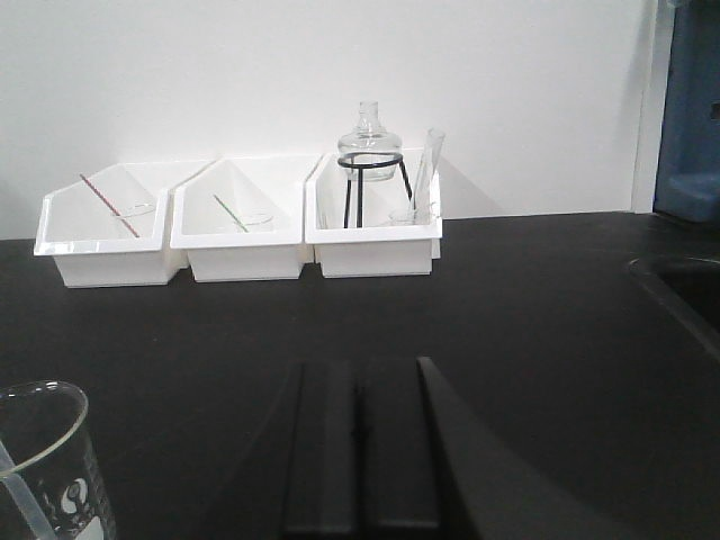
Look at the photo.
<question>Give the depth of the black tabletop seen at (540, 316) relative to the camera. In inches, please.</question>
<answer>Approx. 21.0 in</answer>
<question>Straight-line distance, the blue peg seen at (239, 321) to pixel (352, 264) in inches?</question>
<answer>No blue peg in this image</answer>
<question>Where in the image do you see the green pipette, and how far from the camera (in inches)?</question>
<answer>(228, 212), 30.1 in</answer>
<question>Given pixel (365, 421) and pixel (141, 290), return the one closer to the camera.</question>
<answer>Pixel (365, 421)</answer>
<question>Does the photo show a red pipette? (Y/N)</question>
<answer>Y</answer>
